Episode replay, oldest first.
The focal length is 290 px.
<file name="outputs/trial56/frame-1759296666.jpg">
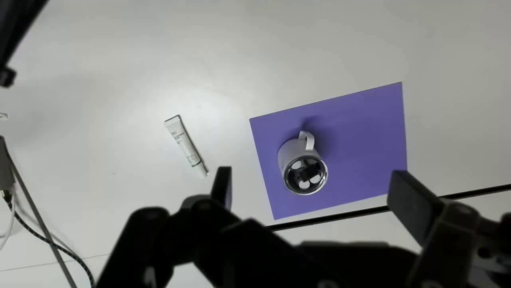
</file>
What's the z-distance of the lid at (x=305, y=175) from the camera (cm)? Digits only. 56.4
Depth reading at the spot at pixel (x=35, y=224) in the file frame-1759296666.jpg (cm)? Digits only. 66.0
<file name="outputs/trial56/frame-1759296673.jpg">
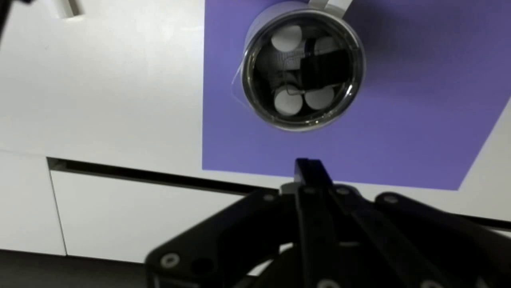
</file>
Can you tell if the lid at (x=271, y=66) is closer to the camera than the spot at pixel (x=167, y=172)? yes
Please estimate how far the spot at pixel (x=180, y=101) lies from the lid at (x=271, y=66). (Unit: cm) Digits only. 14.2
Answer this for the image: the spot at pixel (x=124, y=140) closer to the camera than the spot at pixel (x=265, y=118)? no
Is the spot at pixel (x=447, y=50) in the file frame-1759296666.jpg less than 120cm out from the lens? yes
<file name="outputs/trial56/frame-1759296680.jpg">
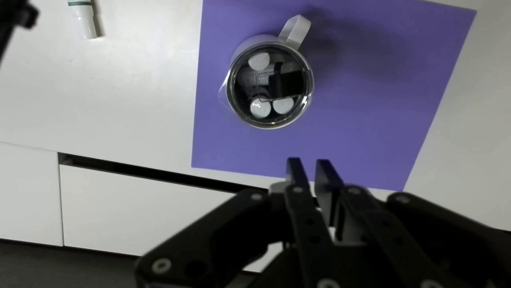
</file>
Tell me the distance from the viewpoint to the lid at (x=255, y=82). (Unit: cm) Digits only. 29.3
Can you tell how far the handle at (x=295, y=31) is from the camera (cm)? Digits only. 27.8
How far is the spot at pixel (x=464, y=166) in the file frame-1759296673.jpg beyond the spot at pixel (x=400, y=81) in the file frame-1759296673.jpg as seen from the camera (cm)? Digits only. 5.4
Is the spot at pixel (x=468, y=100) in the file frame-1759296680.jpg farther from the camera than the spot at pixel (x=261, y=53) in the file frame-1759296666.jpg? no
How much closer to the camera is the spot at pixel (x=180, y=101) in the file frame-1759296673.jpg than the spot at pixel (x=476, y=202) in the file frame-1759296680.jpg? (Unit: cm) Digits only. 16.0
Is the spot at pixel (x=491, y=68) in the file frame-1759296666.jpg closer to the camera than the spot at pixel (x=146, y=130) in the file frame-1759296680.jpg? no
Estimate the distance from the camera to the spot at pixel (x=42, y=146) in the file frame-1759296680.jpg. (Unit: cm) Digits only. 40.6
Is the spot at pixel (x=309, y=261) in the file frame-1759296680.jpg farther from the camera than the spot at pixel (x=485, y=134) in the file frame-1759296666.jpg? no
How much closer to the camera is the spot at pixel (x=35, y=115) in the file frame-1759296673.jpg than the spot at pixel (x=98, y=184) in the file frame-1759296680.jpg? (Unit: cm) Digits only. 11.2
